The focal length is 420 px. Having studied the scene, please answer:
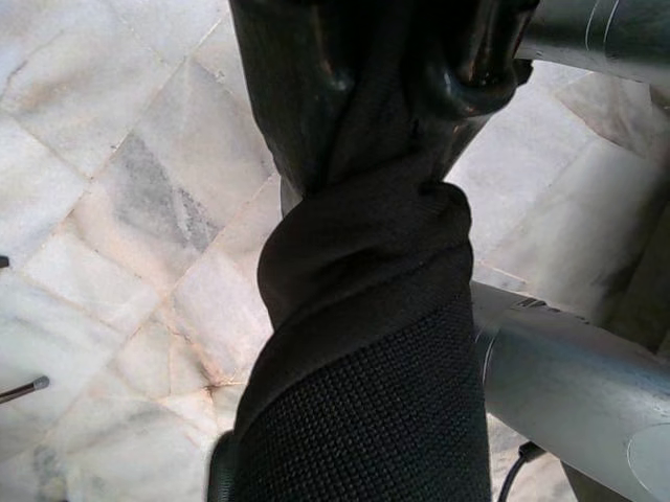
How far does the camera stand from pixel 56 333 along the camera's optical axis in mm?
906

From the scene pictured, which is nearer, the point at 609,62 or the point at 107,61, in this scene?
the point at 609,62

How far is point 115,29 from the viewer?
70.9 centimetres

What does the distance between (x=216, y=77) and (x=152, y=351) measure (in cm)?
60.4

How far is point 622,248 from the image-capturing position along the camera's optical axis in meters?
0.895

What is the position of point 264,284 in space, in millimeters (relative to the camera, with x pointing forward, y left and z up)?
(82, 13, -5)

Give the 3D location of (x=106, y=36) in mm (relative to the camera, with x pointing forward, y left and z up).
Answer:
(711, 388, 382)

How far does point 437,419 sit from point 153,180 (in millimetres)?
840

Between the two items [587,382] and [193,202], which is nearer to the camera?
[587,382]

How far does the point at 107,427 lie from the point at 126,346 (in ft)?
0.817

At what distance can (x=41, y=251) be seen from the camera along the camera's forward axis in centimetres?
83.7

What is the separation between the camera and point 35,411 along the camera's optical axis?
38.62 inches

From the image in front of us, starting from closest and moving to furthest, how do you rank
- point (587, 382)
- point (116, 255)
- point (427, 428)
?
point (427, 428) < point (587, 382) < point (116, 255)

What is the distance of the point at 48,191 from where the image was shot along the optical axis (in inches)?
31.31

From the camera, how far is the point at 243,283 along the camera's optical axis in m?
0.900

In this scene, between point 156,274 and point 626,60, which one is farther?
point 156,274

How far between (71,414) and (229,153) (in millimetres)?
742

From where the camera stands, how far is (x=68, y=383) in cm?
95.7

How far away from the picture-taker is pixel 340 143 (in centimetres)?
6.2

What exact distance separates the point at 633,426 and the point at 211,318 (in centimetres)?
82.9

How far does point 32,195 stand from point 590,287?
3.837 feet

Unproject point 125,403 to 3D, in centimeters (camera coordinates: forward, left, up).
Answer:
(99.4, 49.7, -34.5)

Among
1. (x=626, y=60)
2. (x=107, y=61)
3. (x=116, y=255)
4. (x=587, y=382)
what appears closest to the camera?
(x=587, y=382)
